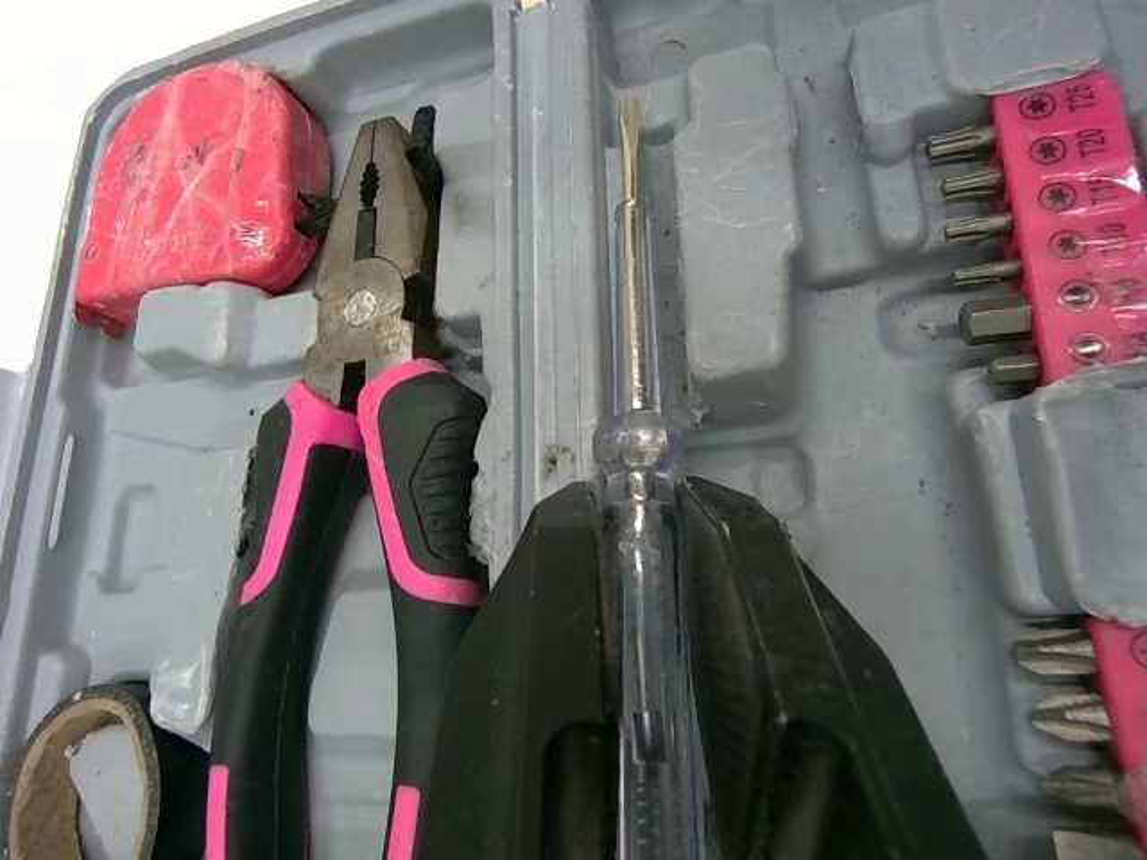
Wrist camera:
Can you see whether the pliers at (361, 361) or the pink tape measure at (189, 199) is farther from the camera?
the pink tape measure
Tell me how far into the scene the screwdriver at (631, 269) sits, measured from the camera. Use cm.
11.5 centimetres
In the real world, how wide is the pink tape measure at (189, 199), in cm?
5.9 centimetres
